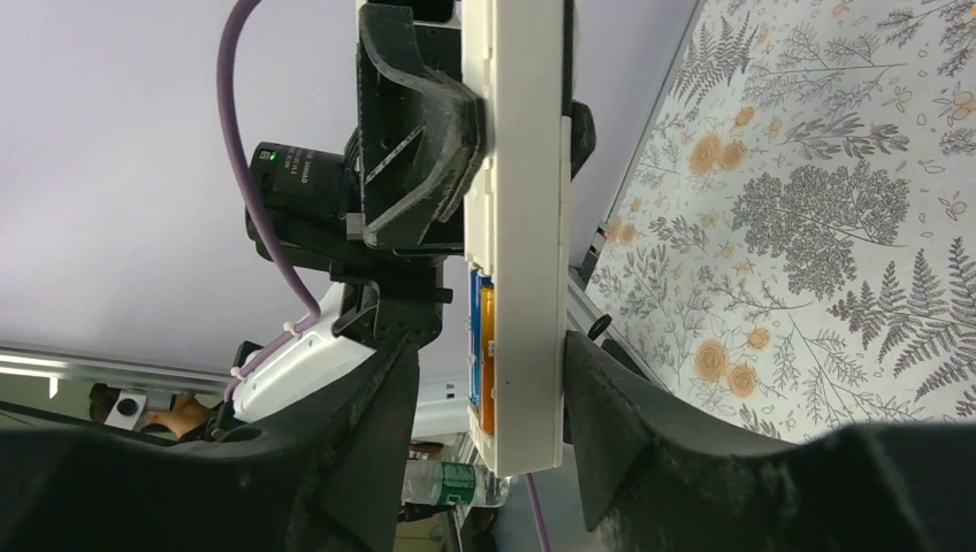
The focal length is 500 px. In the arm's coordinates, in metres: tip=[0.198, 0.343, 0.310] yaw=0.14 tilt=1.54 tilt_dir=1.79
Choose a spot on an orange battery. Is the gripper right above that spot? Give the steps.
Orange battery: pixel (486, 411)
Going straight down, the gripper lands at: (490, 342)
Error right in the image ~ -0.007 m
Error up in the image ~ -0.018 m
Image right, in the arm's axes = (cos(yaw), sin(yaw)) = (cos(0.14), sin(0.14)) = (0.990, 0.140)
Image up, in the arm's axes = (-sin(yaw), cos(yaw)) = (-0.140, 0.990)
Move = error right * image right + error up * image up = -0.007 * (0.990, 0.140) + (-0.018) * (-0.140, 0.990) = (-0.004, -0.019) m
Goal = tip + move = (0.198, 0.343) + (-0.004, -0.019) = (0.194, 0.324) m
Length of the move = sqrt((-0.004)**2 + (-0.019)**2) = 0.019 m
Lined up (within 0.02 m)? 0.019 < 0.02, so yes
